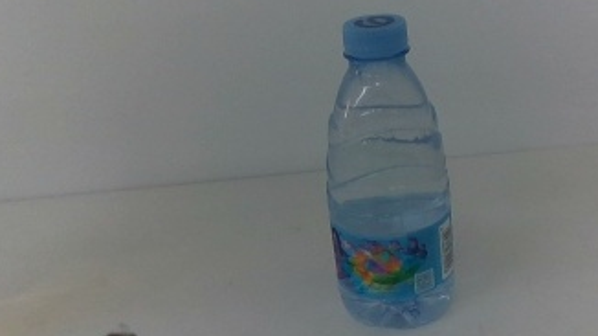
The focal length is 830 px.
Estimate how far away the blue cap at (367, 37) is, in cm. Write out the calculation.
Physical size ≈ 3.1 cm
Edges: (343, 37), (408, 37)
Size in the image = 408 − 343 = 65 px
Depth = focal length × physical size ÷ size in the image = 830 × 3.1 ÷ 65 = 39.6 cm
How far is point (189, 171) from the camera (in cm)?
67.4
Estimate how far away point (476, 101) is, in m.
0.64
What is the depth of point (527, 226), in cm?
54.3
